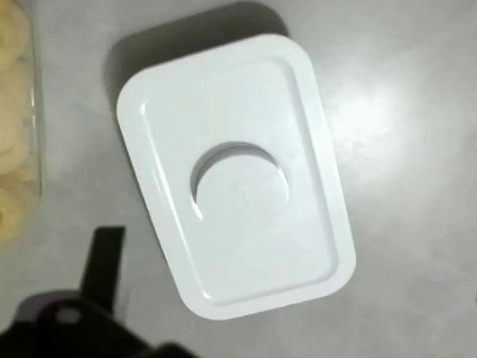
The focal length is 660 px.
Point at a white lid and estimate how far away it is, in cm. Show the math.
Position in the image: (224, 126)
Endpoints: (147, 205), (333, 154)
Apparent span = √((333 − 147)² + (205 − 154)²) = 193 px
True span ≈ 11.5 cm
Depth = focal length × true span / apparent span = 660 × 11.5 / 193 = 39.3 cm
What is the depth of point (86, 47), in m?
0.364
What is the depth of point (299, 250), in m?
0.416
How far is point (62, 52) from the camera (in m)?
0.365
